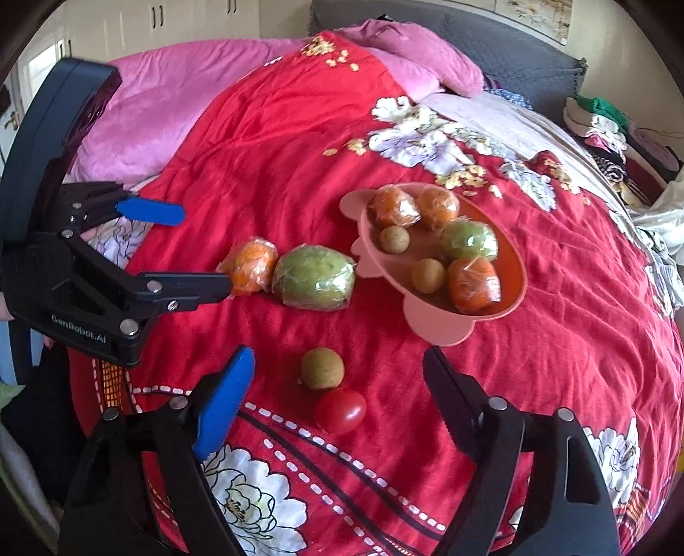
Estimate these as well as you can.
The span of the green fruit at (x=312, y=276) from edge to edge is 52 millimetres.
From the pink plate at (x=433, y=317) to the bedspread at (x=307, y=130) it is 337 millimetres.
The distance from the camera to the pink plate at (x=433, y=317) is 153 millimetres.
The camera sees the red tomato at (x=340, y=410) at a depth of 125 millimetres.
